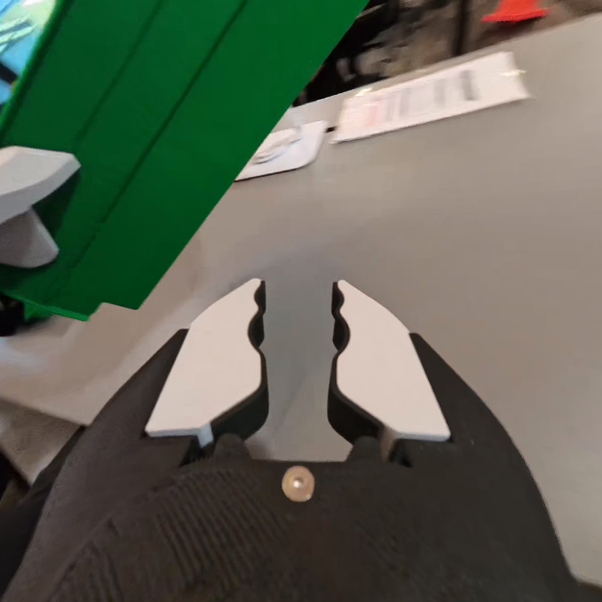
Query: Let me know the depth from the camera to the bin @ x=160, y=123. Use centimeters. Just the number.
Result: 15
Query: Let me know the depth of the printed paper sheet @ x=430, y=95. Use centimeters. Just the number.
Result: 48
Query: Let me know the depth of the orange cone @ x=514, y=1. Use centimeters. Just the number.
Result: 189
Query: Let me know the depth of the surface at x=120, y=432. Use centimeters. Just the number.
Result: 6
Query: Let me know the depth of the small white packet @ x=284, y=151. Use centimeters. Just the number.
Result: 54
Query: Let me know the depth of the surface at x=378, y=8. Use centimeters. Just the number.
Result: 157
